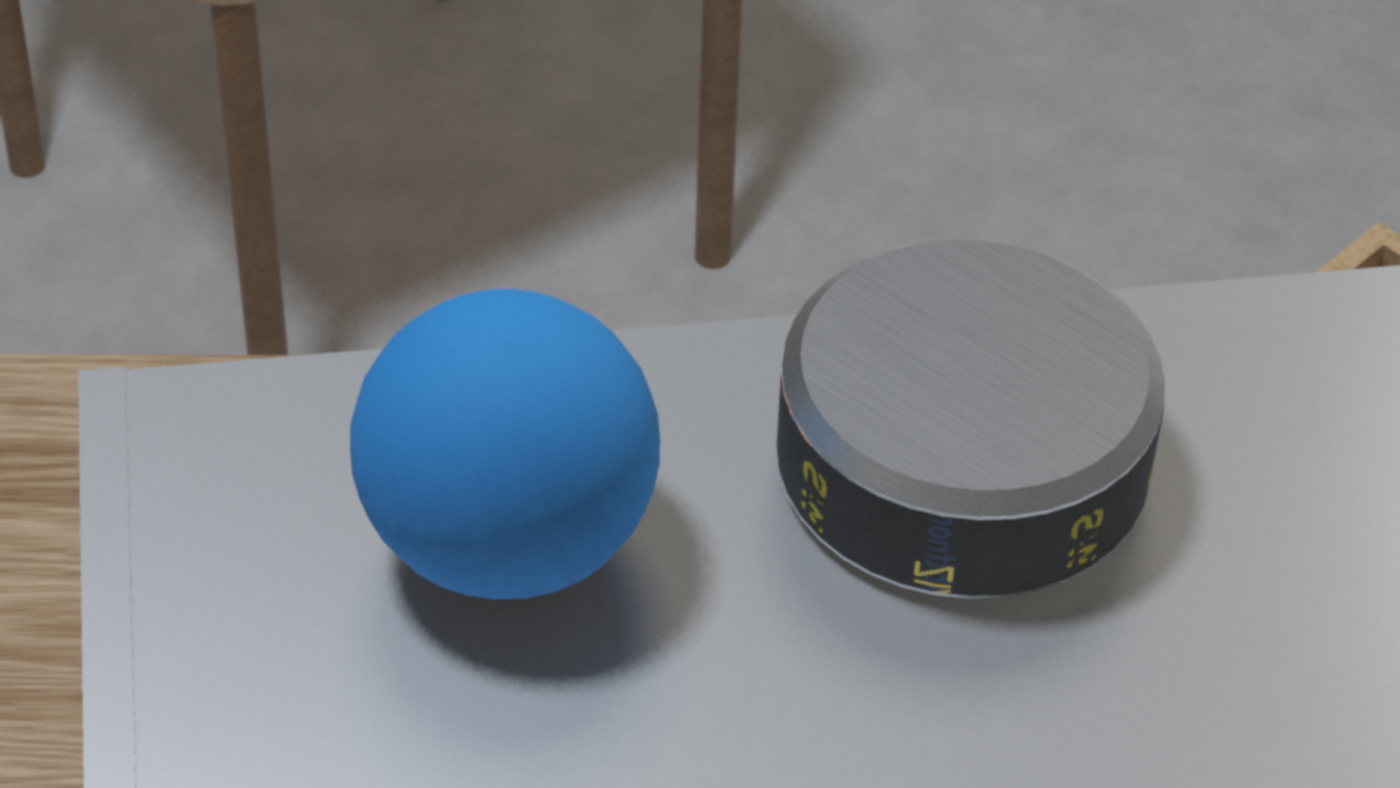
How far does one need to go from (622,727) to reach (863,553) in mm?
67

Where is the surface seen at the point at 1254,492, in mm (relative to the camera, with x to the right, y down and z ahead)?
(126, 22, 746)

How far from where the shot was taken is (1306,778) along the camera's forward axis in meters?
0.690

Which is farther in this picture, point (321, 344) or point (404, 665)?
point (321, 344)

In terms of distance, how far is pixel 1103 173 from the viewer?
256.2 cm

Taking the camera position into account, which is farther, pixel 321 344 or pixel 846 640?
pixel 321 344

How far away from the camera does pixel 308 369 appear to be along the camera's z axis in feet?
2.510

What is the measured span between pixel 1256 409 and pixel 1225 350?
2.0 centimetres

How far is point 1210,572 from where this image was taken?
0.729m

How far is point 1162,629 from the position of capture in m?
0.717

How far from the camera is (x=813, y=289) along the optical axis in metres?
2.465

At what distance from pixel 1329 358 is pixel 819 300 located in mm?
129

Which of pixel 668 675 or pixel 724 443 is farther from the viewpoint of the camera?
pixel 724 443

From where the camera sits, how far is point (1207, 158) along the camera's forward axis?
2.577 m

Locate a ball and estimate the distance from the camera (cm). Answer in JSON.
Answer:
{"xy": [505, 444], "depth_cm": 67.1}

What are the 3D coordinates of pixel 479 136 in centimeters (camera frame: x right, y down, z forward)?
(-17.3, -20.2, 257.4)

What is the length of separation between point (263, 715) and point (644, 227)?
5.984ft

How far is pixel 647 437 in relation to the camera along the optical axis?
0.692 m
